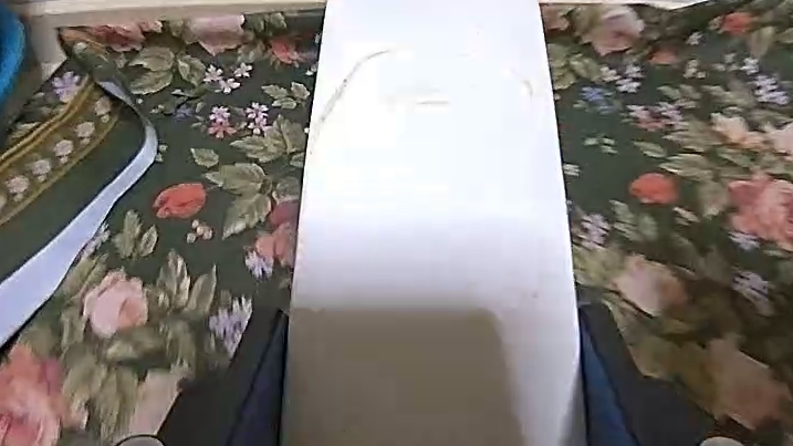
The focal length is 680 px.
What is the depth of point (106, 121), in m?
0.353
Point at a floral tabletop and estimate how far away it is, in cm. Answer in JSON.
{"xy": [764, 194], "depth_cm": 37.4}
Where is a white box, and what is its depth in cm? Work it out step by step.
Position in the image: (432, 216)
Opposite edges: (295, 265), (571, 260)
Apparent span = √((571 - 295)² + (265 - 260)²) = 276 px
True span ≈ 4.6 cm
Distance = focal length · true span / apparent span = 680 · 4.6 / 276 = 11.3 cm
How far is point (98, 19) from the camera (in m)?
0.385
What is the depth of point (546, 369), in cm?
9.9
